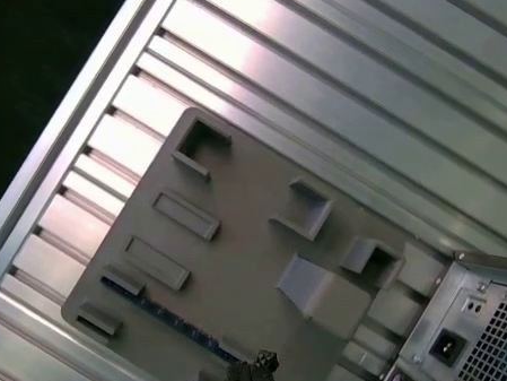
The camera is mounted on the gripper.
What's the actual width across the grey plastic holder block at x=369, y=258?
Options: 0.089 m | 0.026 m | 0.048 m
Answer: 0.048 m
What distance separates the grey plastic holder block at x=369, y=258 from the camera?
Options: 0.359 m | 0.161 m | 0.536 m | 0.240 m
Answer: 0.359 m
